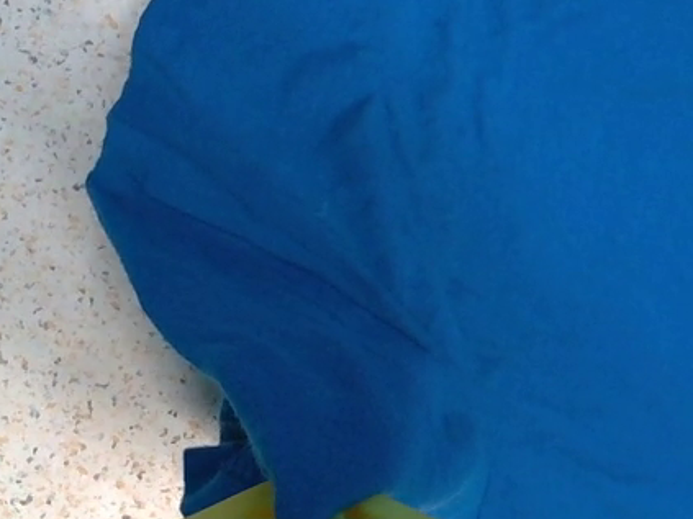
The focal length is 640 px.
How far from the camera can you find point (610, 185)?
0.358 m

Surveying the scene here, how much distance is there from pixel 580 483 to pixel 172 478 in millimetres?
197

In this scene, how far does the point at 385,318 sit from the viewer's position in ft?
0.941

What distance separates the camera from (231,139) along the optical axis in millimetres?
276

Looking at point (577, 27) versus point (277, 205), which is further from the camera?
point (577, 27)

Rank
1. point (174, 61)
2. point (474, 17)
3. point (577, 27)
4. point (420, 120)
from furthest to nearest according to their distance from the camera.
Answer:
point (577, 27) → point (474, 17) → point (420, 120) → point (174, 61)

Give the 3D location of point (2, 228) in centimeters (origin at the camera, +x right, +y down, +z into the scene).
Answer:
(-13.9, -1.3, 24.8)

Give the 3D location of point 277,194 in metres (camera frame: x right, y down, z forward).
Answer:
(-0.030, -0.028, 0.277)

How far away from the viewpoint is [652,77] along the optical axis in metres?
0.384

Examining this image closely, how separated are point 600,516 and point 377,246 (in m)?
0.173

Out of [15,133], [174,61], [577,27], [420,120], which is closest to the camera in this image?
[15,133]

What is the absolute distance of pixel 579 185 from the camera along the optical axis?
0.351 meters

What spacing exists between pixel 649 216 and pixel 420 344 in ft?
0.537

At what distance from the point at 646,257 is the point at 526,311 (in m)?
0.085

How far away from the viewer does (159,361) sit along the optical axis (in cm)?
26.2

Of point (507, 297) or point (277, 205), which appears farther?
point (507, 297)

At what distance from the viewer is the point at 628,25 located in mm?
385

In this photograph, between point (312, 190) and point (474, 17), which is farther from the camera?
point (474, 17)

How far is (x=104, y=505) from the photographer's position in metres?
0.243

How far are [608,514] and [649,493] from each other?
0.029 meters

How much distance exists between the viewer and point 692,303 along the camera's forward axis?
0.364 m

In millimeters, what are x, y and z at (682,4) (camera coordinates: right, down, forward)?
(203, -155, 404)

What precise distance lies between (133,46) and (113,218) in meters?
0.080
